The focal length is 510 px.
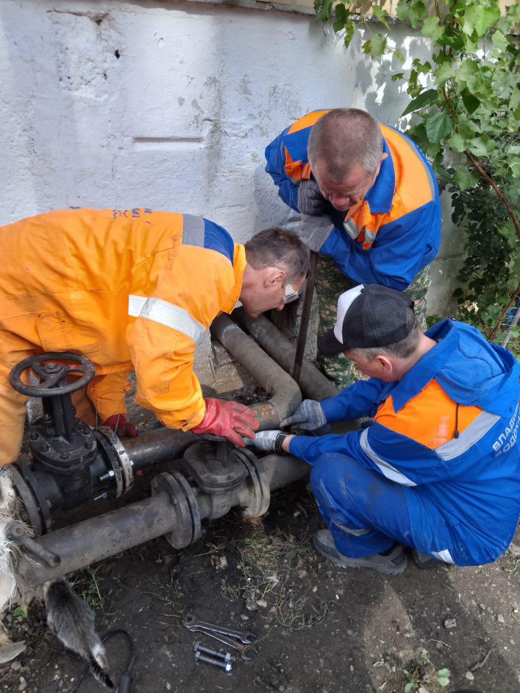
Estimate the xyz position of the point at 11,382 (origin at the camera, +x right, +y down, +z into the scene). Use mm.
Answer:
(-863, 125, 1757)

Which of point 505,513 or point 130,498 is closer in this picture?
point 505,513

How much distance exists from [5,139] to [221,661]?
7.64ft

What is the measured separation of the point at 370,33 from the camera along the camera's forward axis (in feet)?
10.0

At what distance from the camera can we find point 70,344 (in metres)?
1.94

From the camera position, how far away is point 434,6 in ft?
10.2

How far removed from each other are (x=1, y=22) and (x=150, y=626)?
8.17 feet

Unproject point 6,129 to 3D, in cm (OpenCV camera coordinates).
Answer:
(-107, -92, 214)

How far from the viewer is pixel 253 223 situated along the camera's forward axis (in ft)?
10.4

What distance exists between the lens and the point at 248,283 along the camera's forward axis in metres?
2.05

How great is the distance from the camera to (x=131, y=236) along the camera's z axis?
183 cm

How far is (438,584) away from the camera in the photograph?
2.42m

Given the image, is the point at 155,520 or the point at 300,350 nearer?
the point at 155,520

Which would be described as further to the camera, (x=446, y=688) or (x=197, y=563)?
(x=197, y=563)

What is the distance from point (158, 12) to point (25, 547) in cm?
229

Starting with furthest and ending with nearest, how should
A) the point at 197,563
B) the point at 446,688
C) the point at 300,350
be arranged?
1. the point at 300,350
2. the point at 197,563
3. the point at 446,688

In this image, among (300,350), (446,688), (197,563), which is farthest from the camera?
(300,350)

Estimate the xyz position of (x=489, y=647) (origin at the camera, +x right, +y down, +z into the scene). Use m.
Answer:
(0.99, 1.30, 2.19)

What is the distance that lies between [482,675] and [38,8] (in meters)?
3.23

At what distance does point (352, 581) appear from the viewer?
2.39m

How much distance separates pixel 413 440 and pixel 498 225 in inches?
103

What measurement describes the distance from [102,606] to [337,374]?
1.93 metres

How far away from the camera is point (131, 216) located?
1954mm
